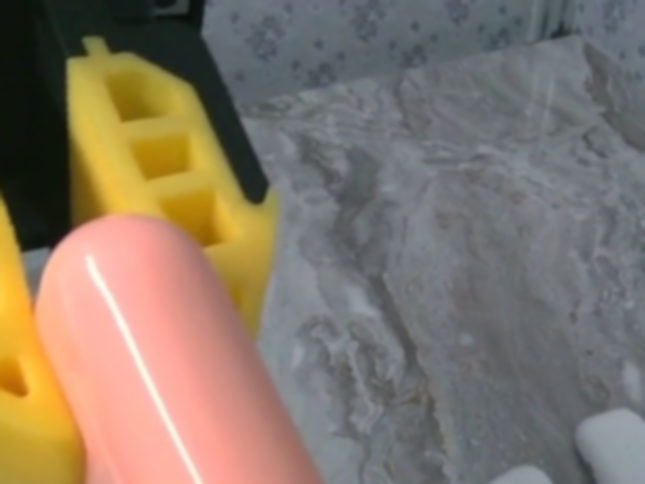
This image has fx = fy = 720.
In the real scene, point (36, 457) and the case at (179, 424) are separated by 24mm, point to point.
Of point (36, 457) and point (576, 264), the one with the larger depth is point (576, 264).
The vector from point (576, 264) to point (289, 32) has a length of 406mm.
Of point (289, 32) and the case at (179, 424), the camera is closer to the case at (179, 424).
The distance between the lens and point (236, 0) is 732mm.
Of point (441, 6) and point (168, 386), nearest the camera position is point (168, 386).
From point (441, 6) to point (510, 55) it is 100mm.
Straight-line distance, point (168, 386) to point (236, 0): 702mm.
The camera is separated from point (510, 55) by 780mm.
